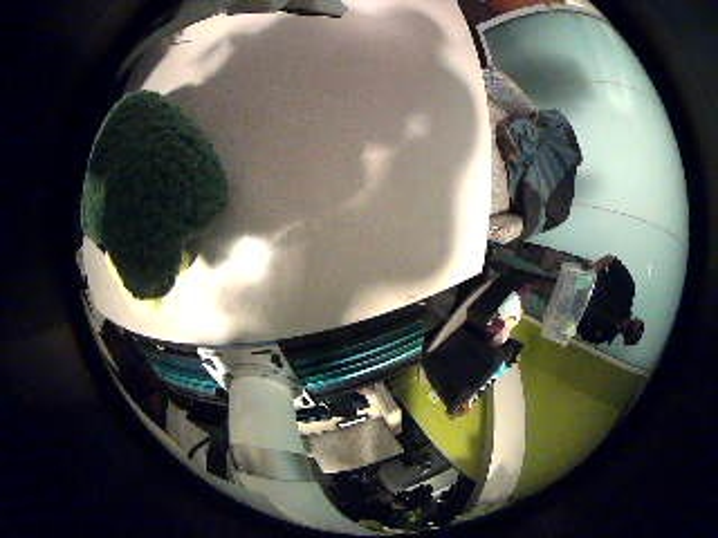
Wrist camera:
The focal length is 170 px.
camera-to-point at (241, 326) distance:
108 millimetres
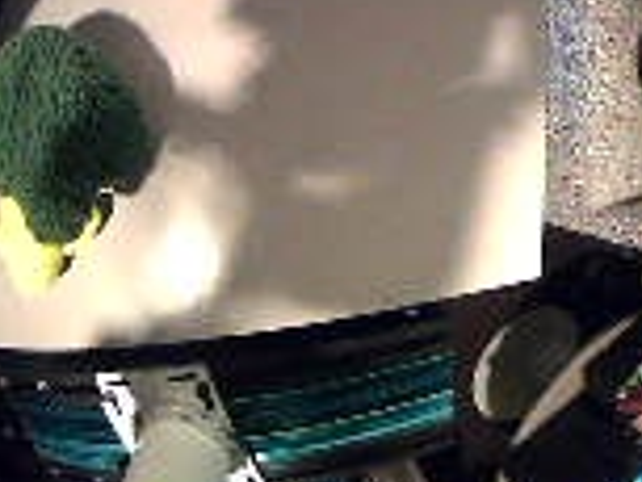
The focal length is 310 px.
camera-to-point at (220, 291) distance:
232 millimetres
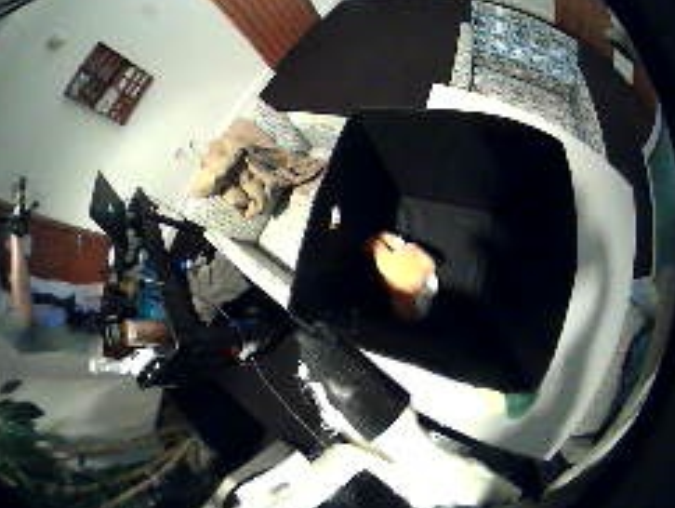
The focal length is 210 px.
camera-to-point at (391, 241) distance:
390 millimetres
